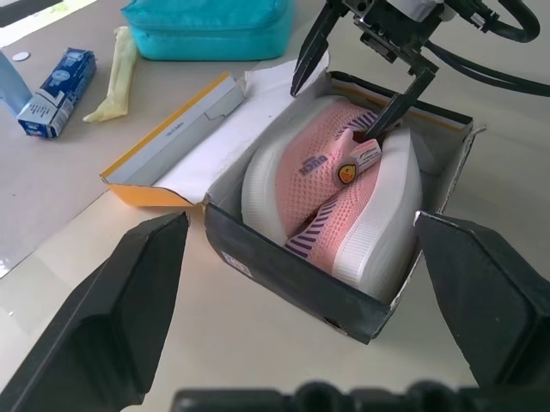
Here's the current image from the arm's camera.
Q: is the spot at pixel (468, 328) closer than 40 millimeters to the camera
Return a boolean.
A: false
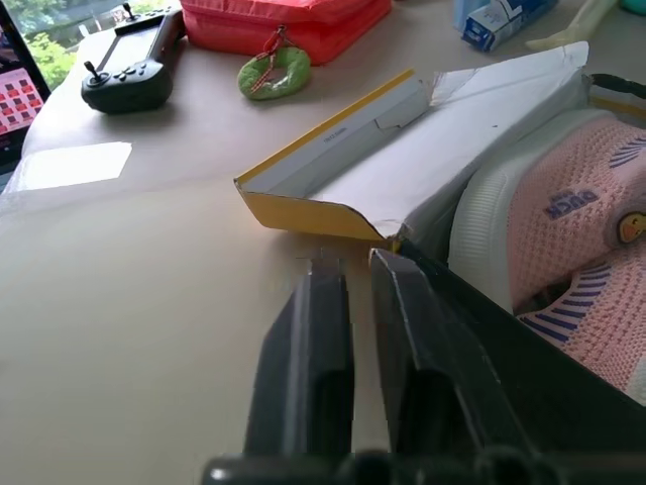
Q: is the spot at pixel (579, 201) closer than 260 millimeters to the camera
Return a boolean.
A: true
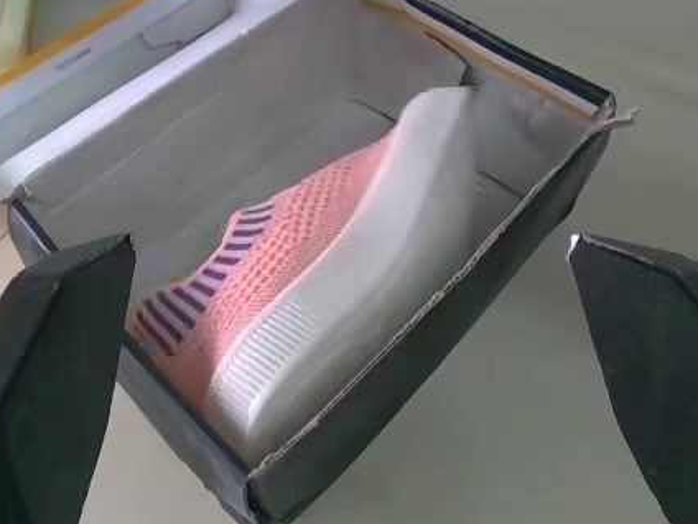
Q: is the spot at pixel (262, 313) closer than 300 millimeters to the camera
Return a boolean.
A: true
